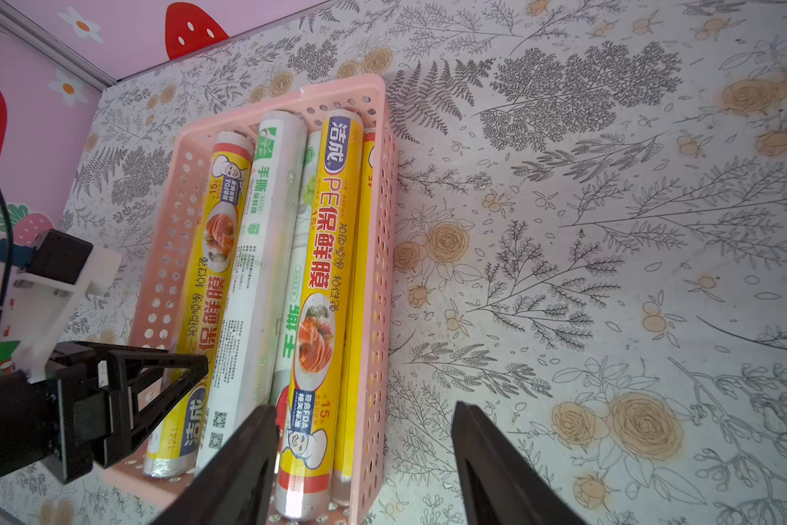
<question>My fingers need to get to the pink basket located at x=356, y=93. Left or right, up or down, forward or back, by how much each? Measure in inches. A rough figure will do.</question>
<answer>Left by 0 inches, then up by 4 inches, then forward by 9 inches</answer>
